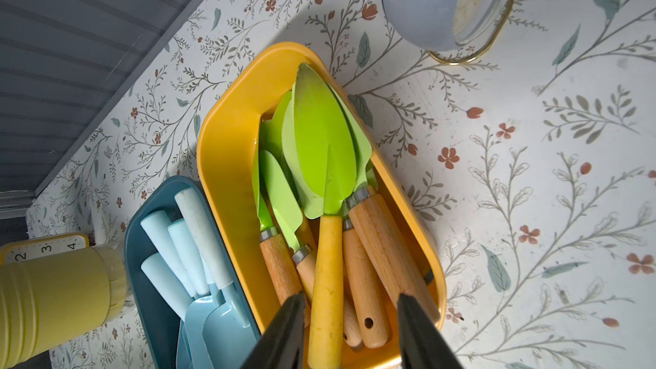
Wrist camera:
Prompt: What's the straight-line gap from fingertip to the green shovels at (319, 145)? Reply in plain English.
Response: Right now, the green shovels at (319, 145) are 14.0 cm from the gripper tips.

Prompt: How far does the TCP still need to travel forward to reach the level of the yellow box at (224, 161)? Reply in plain English.
Response: The forward distance from the fingertips along the gripper's axis to the yellow box at (224, 161) is 17.8 cm.

Prompt: How far does the yellow box at (224, 161) sit to either side of the jaws? Reply in plain English.
Response: Lining my fingers up with the yellow box at (224, 161) takes a sideways move of 13.7 cm left.

